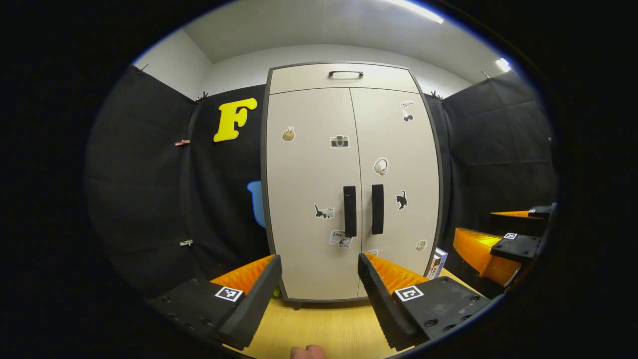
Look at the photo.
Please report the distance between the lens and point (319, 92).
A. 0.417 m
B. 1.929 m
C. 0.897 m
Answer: A.
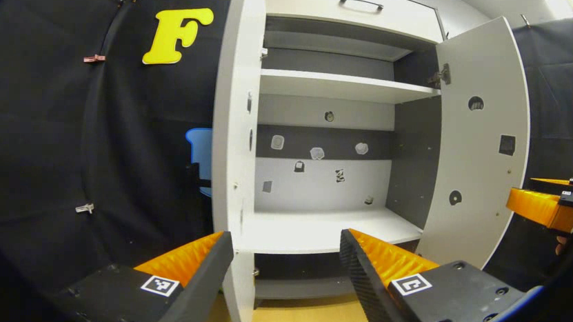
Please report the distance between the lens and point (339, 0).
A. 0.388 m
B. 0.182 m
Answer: A.
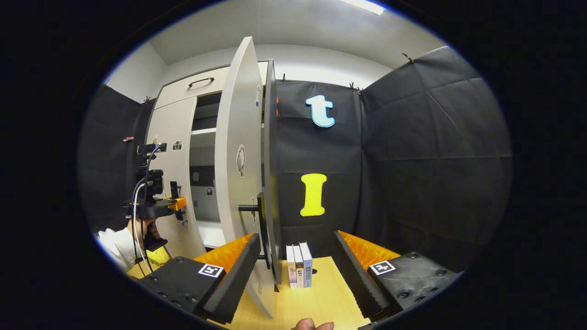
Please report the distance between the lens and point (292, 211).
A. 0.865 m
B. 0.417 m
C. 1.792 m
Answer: A.
